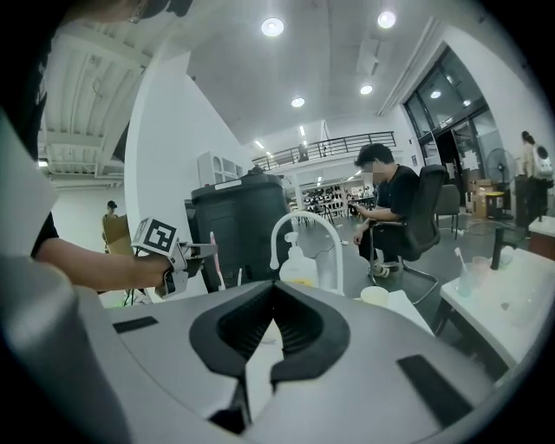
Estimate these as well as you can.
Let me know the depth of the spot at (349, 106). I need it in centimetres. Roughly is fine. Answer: 404 cm.
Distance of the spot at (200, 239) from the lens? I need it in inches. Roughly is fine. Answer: 27 in.
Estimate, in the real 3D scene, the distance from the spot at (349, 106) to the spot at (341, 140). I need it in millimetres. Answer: 1570 mm.
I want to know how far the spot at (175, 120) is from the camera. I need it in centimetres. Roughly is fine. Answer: 53 cm.
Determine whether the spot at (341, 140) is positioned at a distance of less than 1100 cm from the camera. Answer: Yes.
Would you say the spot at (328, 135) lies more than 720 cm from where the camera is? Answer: No.
